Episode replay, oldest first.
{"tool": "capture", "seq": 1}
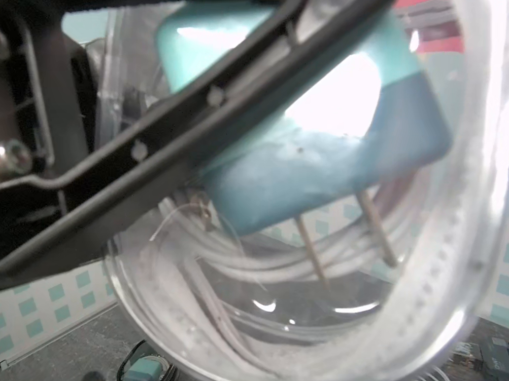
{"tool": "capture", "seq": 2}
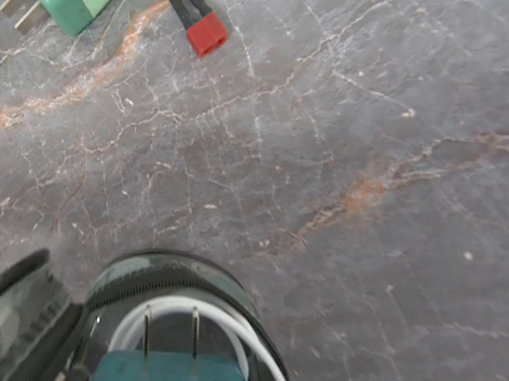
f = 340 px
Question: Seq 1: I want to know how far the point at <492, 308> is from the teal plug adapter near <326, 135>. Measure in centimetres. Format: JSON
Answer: {"result_cm": 71.6}

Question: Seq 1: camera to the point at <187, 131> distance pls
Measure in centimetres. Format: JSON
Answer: {"result_cm": 6.0}

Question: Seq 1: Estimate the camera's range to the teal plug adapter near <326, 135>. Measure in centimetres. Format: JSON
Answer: {"result_cm": 6.6}

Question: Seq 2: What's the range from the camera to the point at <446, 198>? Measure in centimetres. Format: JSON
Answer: {"result_cm": 14.0}

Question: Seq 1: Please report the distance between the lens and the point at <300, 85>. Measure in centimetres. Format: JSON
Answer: {"result_cm": 6.3}

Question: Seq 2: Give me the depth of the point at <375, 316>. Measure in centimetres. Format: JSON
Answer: {"result_cm": 13.4}

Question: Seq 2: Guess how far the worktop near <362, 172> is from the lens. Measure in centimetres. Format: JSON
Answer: {"result_cm": 14.1}

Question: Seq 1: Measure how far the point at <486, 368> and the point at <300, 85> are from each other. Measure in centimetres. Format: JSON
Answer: {"result_cm": 58.2}

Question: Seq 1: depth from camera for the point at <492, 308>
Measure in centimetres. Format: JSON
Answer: {"result_cm": 66.4}

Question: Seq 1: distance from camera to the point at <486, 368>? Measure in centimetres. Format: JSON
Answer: {"result_cm": 52.5}

